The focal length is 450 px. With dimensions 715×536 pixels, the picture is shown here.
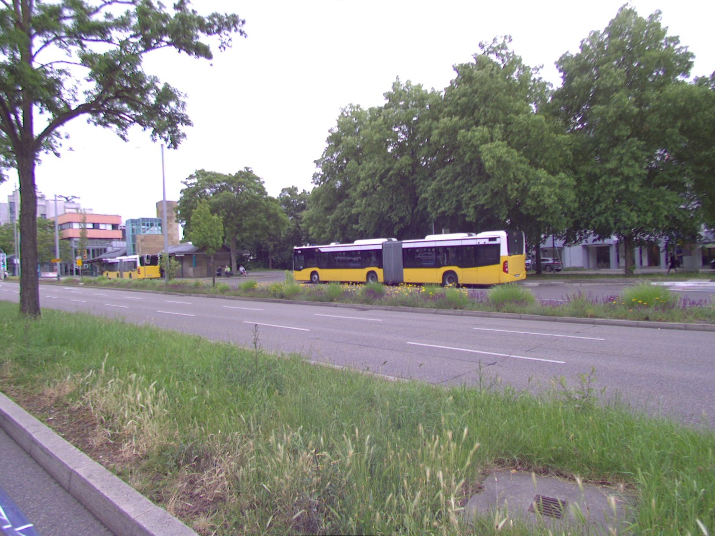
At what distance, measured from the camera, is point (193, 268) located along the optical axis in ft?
182

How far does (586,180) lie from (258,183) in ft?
115

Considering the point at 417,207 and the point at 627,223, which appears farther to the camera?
the point at 417,207

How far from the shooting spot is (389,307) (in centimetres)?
1743

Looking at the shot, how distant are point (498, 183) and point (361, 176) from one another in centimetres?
1058

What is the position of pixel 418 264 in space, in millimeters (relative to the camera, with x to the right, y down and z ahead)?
(4070, -246, 29764)

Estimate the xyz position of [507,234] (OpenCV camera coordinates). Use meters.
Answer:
(7.83, -1.69, 23.59)

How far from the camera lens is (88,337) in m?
7.66

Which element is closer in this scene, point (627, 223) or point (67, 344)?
point (67, 344)

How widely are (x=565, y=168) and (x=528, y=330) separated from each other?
19.4m

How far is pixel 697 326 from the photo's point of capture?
1090 centimetres

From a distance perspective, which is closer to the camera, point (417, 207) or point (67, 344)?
point (67, 344)

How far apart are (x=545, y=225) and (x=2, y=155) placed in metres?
26.8

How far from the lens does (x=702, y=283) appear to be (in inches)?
886

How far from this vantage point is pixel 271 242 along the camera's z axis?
78.9 meters

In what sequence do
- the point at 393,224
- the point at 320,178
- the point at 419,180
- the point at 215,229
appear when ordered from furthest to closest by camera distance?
the point at 320,178, the point at 393,224, the point at 419,180, the point at 215,229

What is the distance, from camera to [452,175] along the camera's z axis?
28105mm

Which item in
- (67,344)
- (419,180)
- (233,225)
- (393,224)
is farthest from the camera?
(233,225)

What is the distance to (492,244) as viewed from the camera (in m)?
23.9

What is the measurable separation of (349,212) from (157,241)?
43517 millimetres

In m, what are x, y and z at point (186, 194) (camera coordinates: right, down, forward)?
(-19.38, -8.03, 49.80)

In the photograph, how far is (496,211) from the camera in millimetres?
26197

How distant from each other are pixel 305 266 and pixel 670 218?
2406 centimetres
